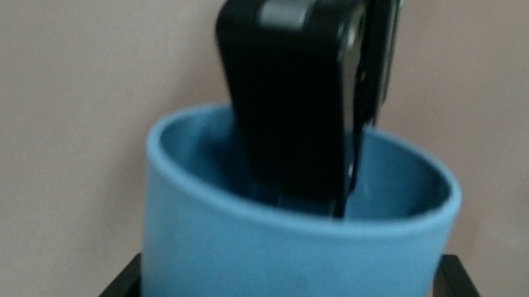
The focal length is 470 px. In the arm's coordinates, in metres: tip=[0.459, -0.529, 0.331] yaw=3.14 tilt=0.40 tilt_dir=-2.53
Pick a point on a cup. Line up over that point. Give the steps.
Cup: pixel (289, 295)
Spot straight below the gripper: (298, 282)
Offset right in the image ~ -0.019 m
Offset up in the image ~ 0.012 m (as if seen from straight overhead; perspective puts the point's pixel below the landing spot)
Image right, in the arm's axes = (cos(yaw), sin(yaw)) = (cos(3.14), sin(3.14)) = (-1.000, 0.002)
Image up, in the arm's axes = (-sin(yaw), cos(yaw)) = (-0.002, -1.000)
Move = offset right * image right + offset up * image up = -0.019 * (-1.000, 0.002) + 0.012 * (-0.002, -1.000) = (0.019, -0.012) m
Goal = tip + move = (0.459, -0.529) + (0.019, -0.012) = (0.478, -0.541) m
Length of the move = sqrt(0.019**2 + (-0.012)**2) = 0.022 m
Lined up already (within 0.02 m)? 0.022 >= 0.02, so no
